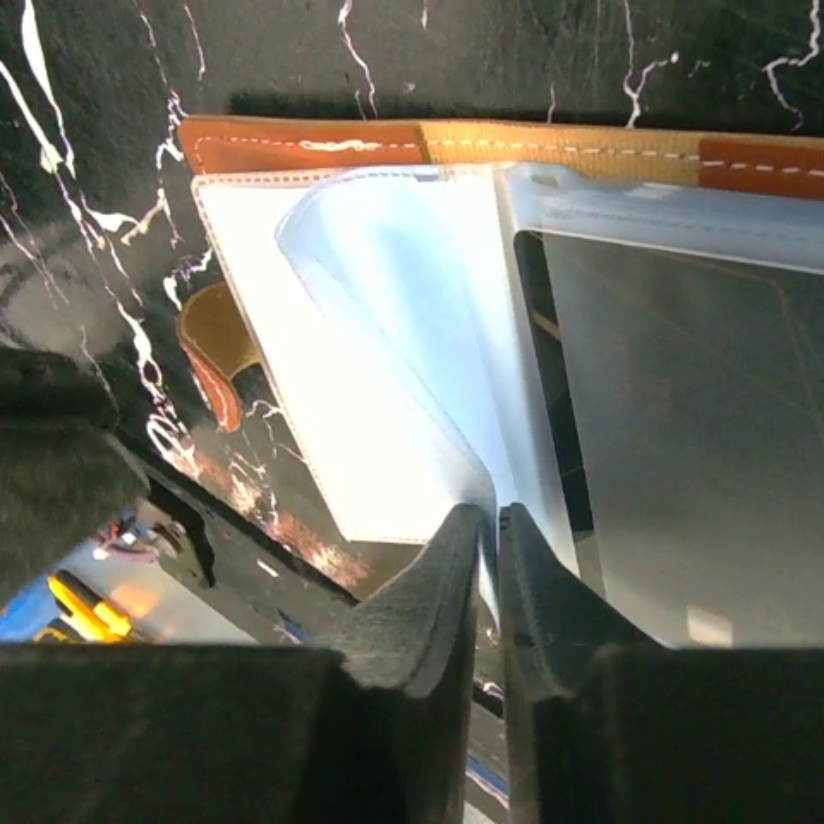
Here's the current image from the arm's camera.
Would cropping away the right half of this picture keep the wallet at pixel [819, 368] in view? Format: JSON
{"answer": "no"}
During a right-to-left gripper sweep in the camera's view, is the wallet at pixel [819, 368] reached before or after the gripper's present spot? Format: JSON
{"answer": "before"}
